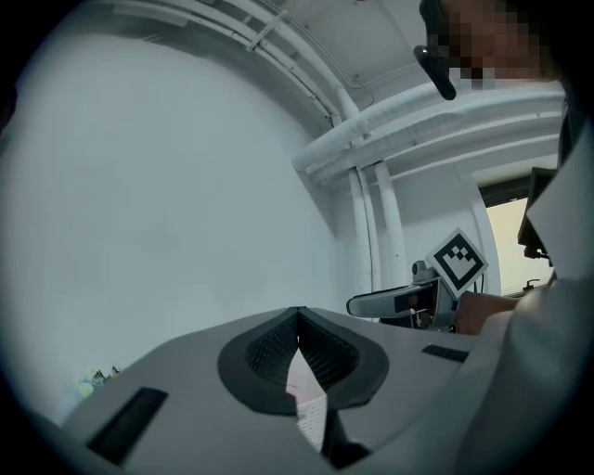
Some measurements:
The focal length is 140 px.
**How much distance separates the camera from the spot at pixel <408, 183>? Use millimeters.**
It's 908 millimeters away.

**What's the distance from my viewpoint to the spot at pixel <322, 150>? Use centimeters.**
The spot at pixel <322, 150> sits about 81.3 centimeters away.

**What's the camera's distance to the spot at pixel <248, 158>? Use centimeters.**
It's about 68.3 centimeters away.

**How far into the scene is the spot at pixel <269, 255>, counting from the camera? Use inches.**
27.3 inches from the camera.

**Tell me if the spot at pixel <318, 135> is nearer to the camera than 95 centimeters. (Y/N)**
N

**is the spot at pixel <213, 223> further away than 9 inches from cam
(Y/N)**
Y

